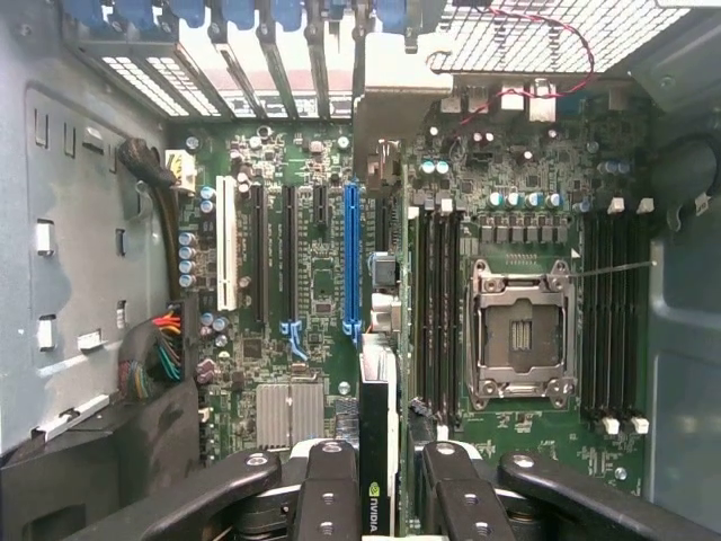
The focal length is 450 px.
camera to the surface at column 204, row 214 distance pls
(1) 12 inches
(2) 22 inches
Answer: 1
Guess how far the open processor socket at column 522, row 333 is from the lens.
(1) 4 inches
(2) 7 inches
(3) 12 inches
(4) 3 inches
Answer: 3
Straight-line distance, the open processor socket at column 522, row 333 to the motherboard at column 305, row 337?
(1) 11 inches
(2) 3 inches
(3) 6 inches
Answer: 3
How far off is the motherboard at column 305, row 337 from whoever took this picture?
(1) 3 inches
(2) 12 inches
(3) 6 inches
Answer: 2
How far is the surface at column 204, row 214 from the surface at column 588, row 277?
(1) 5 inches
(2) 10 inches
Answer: 2
